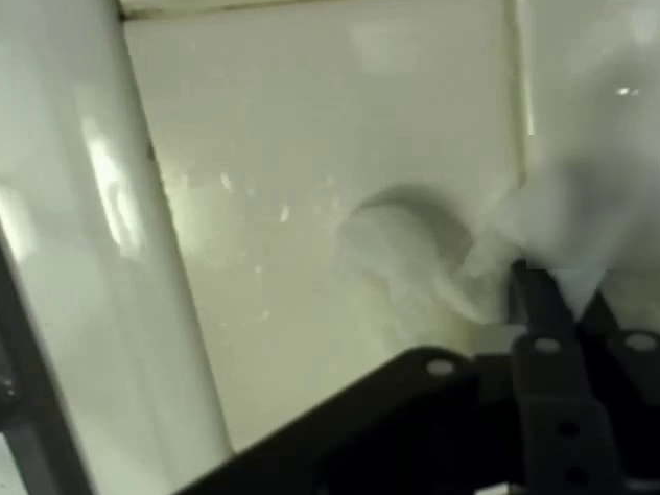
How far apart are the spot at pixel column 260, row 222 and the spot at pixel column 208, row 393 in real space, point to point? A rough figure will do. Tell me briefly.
5 centimeters
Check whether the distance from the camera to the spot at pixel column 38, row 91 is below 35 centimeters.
yes
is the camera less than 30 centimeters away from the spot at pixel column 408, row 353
yes
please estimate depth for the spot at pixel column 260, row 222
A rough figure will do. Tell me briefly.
Depth: 18 centimeters.
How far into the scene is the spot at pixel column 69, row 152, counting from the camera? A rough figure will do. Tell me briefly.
Depth: 18 centimeters.
